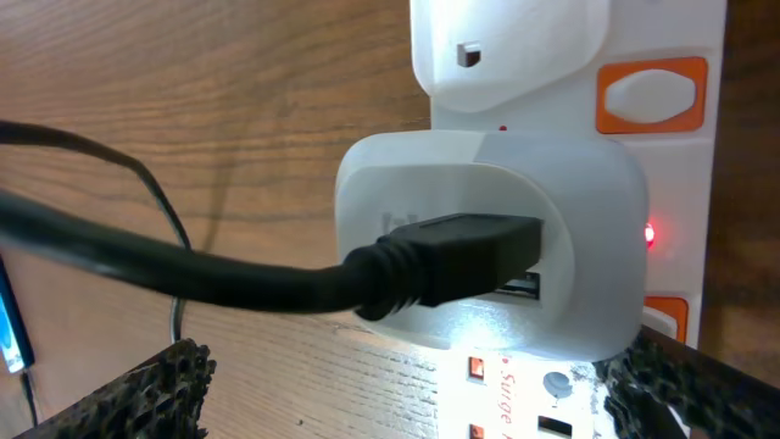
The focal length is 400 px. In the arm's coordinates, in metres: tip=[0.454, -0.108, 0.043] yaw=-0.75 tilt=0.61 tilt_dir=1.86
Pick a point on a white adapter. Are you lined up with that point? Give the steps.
White adapter: pixel (421, 176)
Spot straight below the gripper: (467, 296)
Gap right in the picture ≈ 0.011 m, after correcting for the viewing angle (in raw pixels, the point is left of the landing spot)
Gap up in the picture ≈ 0.045 m
Picture right, in the arm's axes = (cos(yaw), sin(yaw)) = (cos(-0.75), sin(-0.75)) = (0.732, -0.682)
Picture up, in the arm's axes = (-sin(yaw), cos(yaw)) = (0.682, 0.732)
Move = gap right * picture right + gap up * picture up = 0.011 * (0.732, -0.682) + 0.045 * (0.682, 0.732) = (0.039, 0.025) m
Goal = tip + move = (0.454, -0.108) + (0.039, 0.025) = (0.493, -0.083) m
Distance to move = sqrt(0.039^2 + 0.025^2) = 0.046 m
Lined up (within 0.02 m)? 0.046 >= 0.02, so no
